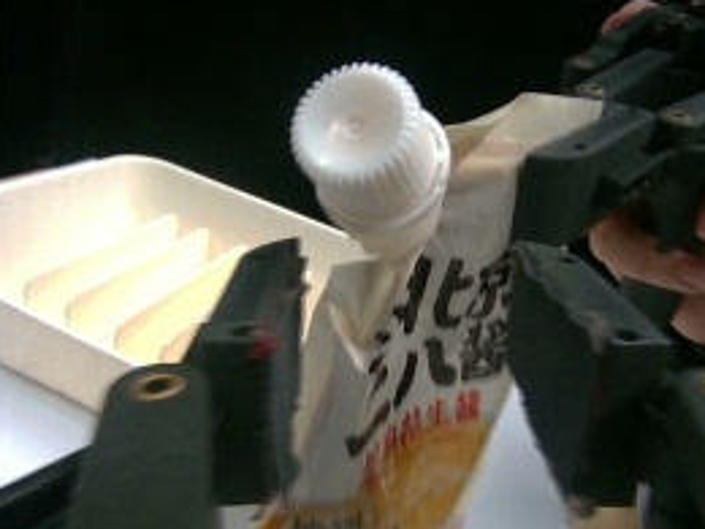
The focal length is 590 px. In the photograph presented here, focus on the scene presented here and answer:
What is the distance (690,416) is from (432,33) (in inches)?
36.98

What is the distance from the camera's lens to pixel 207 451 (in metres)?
0.062

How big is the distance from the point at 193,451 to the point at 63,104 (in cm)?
142.7

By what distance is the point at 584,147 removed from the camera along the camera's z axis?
13.2cm

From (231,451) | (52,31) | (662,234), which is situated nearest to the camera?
(231,451)

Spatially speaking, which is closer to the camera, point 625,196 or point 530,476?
point 625,196

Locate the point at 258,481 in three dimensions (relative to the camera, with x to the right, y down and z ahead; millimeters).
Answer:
(-13, 30, 80)

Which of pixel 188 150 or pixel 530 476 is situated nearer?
pixel 530 476

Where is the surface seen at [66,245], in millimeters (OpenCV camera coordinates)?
(-169, -11, 345)

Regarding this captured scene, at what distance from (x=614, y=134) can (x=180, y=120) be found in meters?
1.138

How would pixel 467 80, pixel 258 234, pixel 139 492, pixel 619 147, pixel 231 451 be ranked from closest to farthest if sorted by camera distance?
pixel 139 492
pixel 231 451
pixel 619 147
pixel 258 234
pixel 467 80

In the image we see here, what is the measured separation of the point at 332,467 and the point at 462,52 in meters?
0.884

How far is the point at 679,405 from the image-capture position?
67mm

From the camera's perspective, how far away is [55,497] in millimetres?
66

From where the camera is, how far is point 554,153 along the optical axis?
0.423 ft

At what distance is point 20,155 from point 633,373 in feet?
5.326

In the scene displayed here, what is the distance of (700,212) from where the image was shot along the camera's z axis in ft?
0.594

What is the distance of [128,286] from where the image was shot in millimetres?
314

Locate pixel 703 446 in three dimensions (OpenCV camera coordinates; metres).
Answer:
(0.037, 0.019, 0.061)

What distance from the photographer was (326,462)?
128 mm

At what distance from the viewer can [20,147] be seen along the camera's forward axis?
141.7 cm

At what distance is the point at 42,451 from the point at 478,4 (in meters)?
0.847

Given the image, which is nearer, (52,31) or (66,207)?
(66,207)
